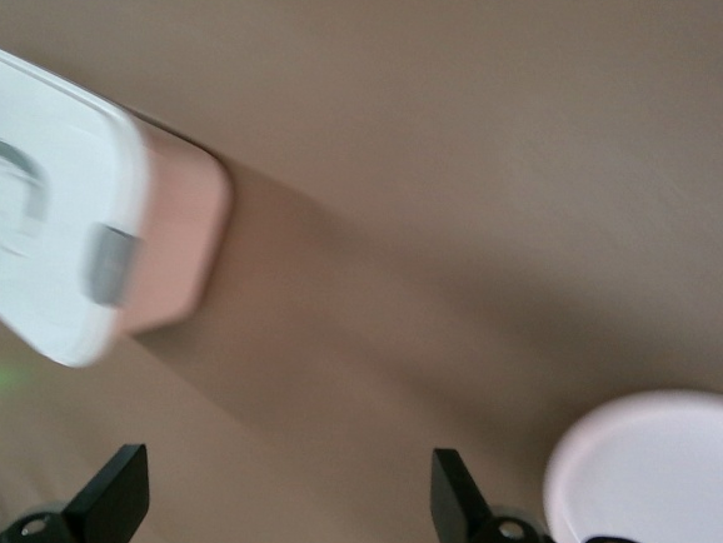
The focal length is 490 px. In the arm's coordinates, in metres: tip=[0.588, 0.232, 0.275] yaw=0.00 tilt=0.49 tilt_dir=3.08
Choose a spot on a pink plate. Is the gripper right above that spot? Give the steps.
Pink plate: at (662, 482)
Where the gripper would land: (466, 327)
Offset right in the image ≈ 0.144 m
Offset up in the image ≈ -0.104 m
Image right, in the arm's axes = (cos(yaw), sin(yaw)) = (cos(0.00), sin(0.00)) = (1.000, 0.000)
Image up, in the arm's axes = (-sin(yaw), cos(yaw)) = (0.000, 1.000)
Move = offset right × image right + offset up × image up = 0.144 × (1.000, 0.000) + (-0.104) × (0.000, 1.000) = (0.144, -0.104) m
New position = tip + move = (0.588, 0.232) + (0.144, -0.104) = (0.732, 0.128) m
Distance to move = √(0.144² + (-0.104)²) = 0.178 m
Lined up (within 0.02 m)? 0.178 ≥ 0.02, so no
